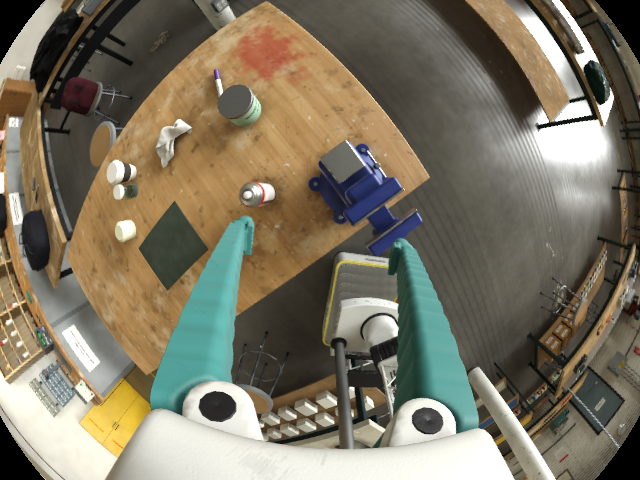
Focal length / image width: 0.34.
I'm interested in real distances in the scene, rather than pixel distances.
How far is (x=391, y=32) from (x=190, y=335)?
7.076ft

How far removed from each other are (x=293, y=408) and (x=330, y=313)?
4.246ft

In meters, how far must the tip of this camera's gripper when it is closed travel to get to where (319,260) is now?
1.30

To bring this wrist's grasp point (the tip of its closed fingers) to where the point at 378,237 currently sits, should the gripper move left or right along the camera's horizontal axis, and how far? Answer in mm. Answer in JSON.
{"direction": "right", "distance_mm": 131}

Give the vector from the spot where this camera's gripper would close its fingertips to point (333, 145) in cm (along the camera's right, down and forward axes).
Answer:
(3.7, -28.6, 31.1)

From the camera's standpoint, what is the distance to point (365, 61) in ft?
4.11

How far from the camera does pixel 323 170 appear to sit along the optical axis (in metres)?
0.53

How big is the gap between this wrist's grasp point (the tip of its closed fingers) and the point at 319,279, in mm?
1353

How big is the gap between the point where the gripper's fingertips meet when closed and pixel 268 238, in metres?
0.41

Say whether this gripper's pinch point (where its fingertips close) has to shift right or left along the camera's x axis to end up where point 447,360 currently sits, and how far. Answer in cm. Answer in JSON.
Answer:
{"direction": "right", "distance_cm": 4.7}

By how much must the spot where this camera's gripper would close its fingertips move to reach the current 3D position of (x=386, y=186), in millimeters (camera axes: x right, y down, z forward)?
(146, -125, 166)

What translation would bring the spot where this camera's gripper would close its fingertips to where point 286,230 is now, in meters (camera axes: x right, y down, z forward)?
(-0.106, -0.034, 0.369)

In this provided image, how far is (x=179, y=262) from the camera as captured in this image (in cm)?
70.1

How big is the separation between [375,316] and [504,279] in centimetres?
163.9

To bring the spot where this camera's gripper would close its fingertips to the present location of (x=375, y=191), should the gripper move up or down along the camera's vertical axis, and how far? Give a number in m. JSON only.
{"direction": "up", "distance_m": 0.113}

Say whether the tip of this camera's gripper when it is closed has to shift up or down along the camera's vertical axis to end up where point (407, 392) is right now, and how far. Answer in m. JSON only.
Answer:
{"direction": "down", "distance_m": 0.053}

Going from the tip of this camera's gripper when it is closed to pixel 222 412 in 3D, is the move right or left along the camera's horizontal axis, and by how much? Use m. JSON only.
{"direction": "left", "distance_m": 0.025}

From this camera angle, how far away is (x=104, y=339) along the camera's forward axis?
56.44 inches

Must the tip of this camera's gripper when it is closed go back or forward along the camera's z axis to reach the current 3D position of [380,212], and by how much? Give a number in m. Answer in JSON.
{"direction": "forward", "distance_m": 0.241}

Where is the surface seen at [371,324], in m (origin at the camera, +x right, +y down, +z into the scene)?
(0.255, 0.418, 1.014)
